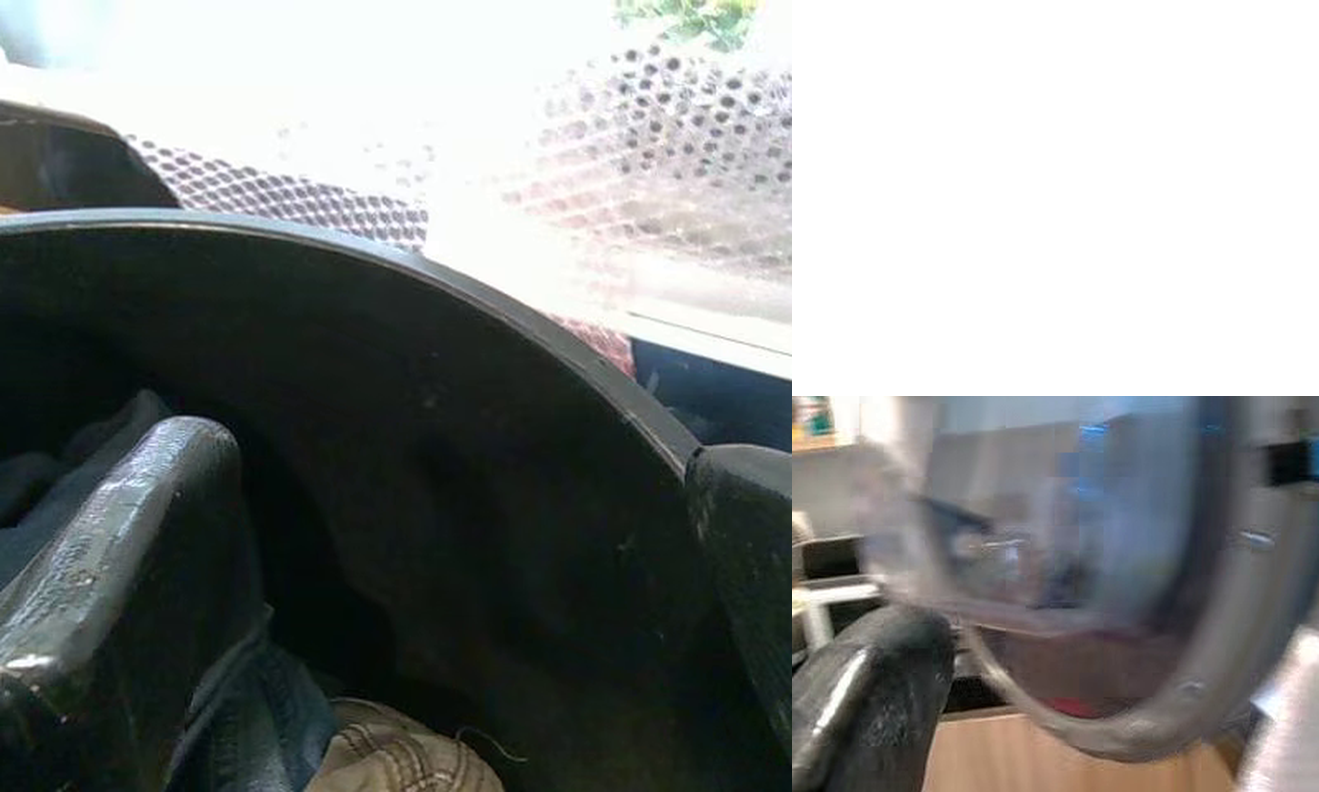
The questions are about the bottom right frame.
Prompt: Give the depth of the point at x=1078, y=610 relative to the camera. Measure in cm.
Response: roughly 35.4 centimetres

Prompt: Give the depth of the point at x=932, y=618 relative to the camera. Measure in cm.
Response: roughly 9.8 centimetres

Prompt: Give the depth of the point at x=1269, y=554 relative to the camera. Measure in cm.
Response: roughly 26.6 centimetres

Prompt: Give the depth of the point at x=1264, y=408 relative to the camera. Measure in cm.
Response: roughly 25.4 centimetres

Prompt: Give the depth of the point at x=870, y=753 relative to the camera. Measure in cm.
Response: roughly 7.0 centimetres

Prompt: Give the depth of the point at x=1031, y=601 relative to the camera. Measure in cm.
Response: roughly 37.8 centimetres

